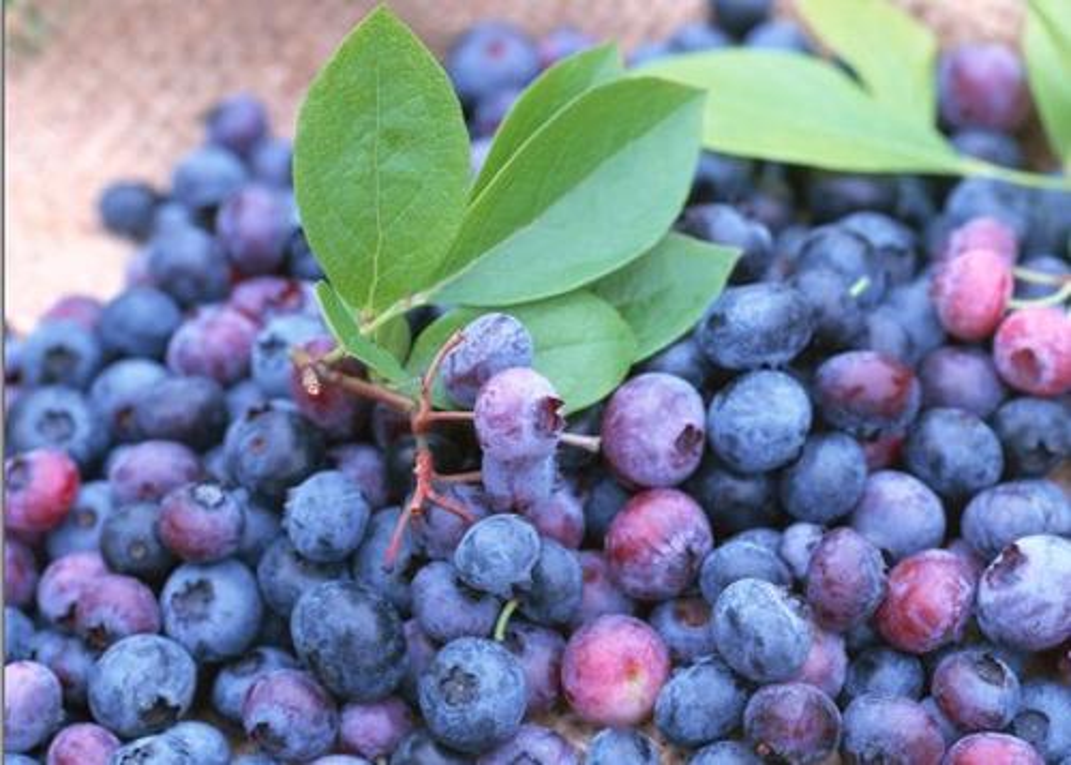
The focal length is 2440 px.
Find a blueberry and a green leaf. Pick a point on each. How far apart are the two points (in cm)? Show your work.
Blueberry: pixel (350, 639), depth ~ 29.9 cm
Green leaf: pixel (804, 114), depth ~ 37.5 cm
Difference across the image ~ 9.7 cm
Depth difference = 37.5 - 29.9 = 7.6 cm
Straight-line distance = sqrt(difference across the image**2 + depth difference**2) = sqrt(9.7**2 + 7.6**2) = 12.3 cm
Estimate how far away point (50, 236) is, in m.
0.412
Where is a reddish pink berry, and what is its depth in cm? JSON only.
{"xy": [613, 671], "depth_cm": 30.4}
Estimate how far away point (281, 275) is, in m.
0.381
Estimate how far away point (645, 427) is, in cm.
31.3
